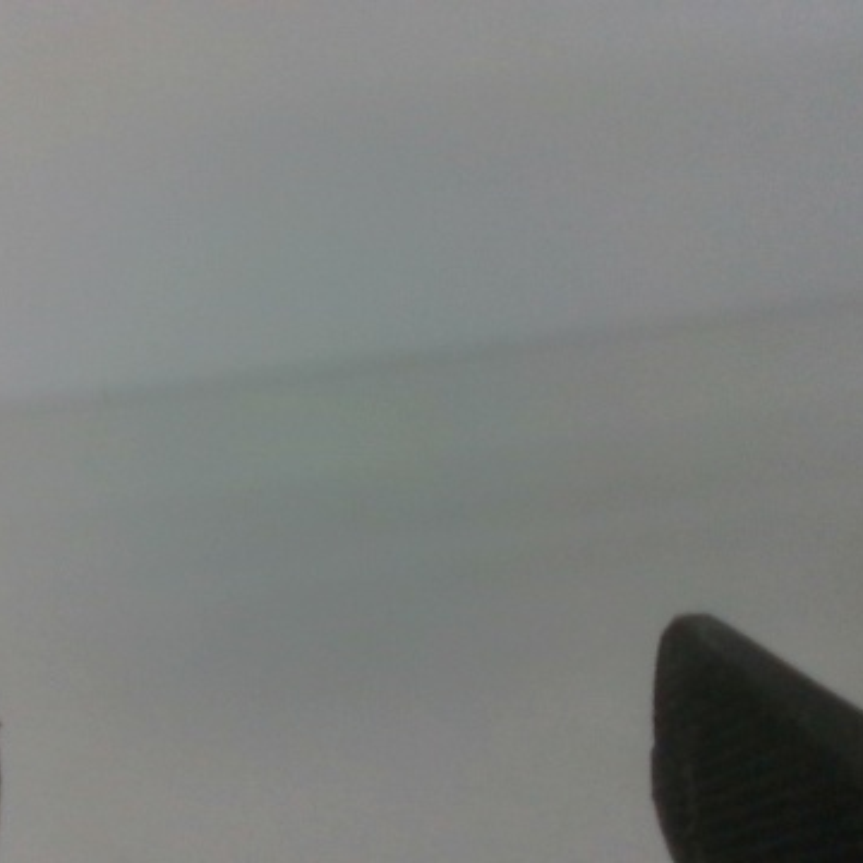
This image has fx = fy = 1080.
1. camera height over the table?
0.397 m
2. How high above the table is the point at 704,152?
0.127 m
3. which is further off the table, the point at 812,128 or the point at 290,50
The point at 290,50
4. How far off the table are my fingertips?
0.298 m
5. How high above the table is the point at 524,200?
0.112 m
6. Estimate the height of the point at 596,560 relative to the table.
0.000 m
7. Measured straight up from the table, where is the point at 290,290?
0.070 m
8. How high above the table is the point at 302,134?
0.161 m
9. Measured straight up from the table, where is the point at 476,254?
0.081 m
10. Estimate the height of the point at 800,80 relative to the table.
0.159 m
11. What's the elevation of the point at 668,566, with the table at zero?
0.000 m
